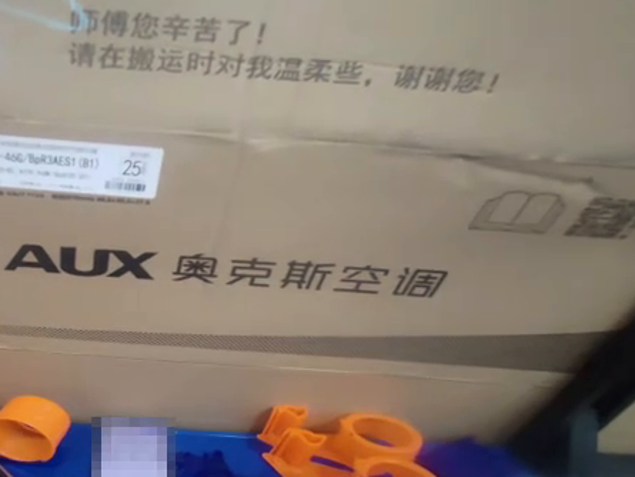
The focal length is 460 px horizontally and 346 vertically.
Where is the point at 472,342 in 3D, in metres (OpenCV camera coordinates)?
(0.142, 0.139, 0.537)

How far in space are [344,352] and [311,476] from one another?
0.171 meters

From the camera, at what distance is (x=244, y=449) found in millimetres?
465

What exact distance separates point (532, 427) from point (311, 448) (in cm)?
28.0

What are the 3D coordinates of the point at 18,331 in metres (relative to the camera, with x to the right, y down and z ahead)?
(-0.279, 0.111, 0.376)

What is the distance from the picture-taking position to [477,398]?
58.5 cm

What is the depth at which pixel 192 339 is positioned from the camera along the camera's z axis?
1.454ft

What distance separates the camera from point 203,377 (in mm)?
472

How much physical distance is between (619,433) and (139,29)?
2.250 ft

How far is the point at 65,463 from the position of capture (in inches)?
14.31

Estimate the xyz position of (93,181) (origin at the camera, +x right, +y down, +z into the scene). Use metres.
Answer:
(-0.163, -0.064, 0.337)

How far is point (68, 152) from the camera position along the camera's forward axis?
0.321 m

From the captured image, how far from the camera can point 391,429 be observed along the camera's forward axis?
0.535 m

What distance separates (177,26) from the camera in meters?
0.333

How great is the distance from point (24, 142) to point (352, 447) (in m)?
0.497

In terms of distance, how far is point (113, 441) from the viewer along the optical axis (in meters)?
0.379
